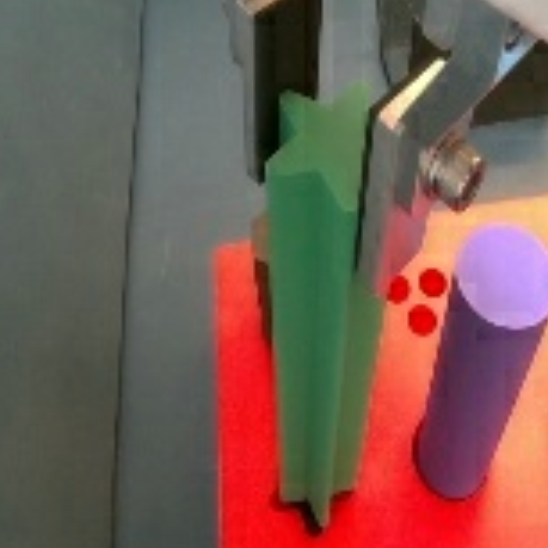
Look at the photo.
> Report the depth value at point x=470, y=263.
18.1 centimetres
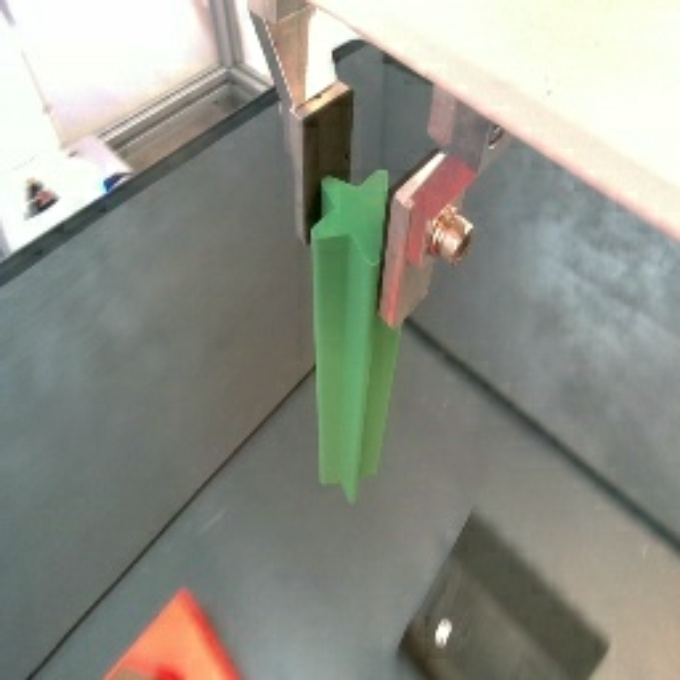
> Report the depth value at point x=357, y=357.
17.0 centimetres
